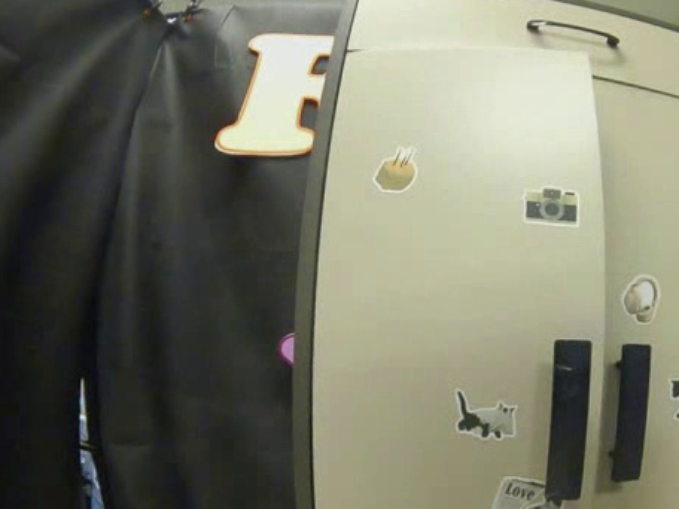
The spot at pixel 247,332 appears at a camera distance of 29.9 in.
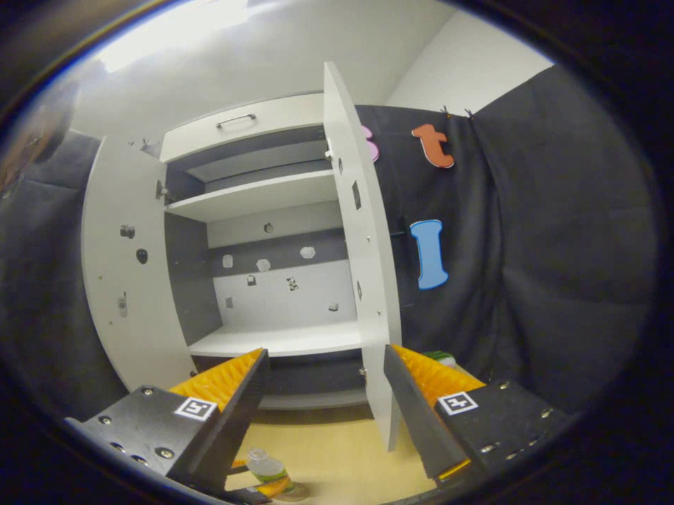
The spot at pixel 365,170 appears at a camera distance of 9.3 in.
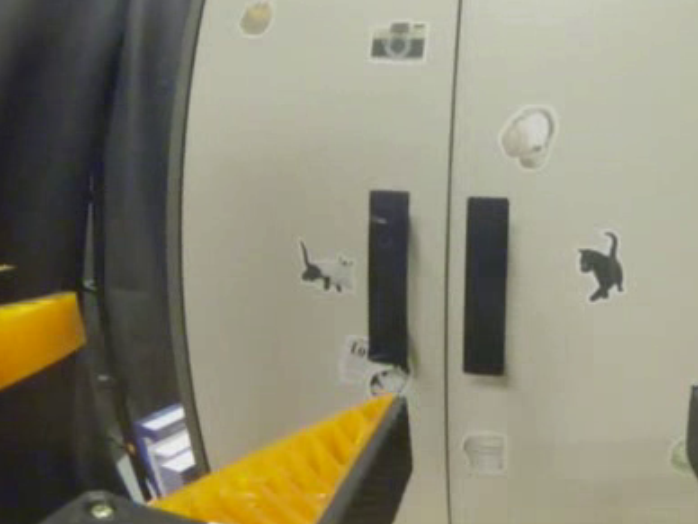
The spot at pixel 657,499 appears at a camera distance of 16.5 in.
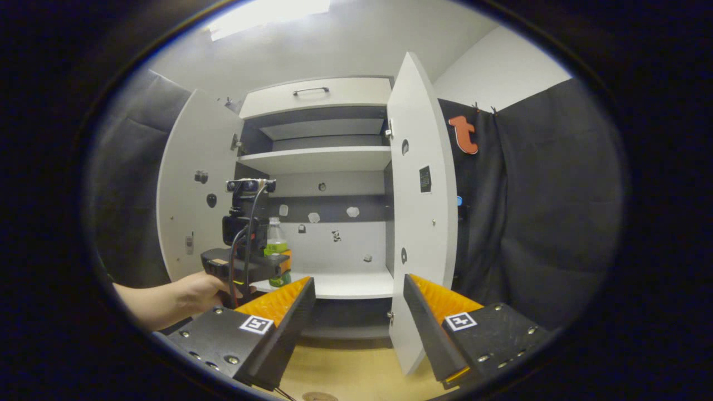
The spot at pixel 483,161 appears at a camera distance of 32.5 in.
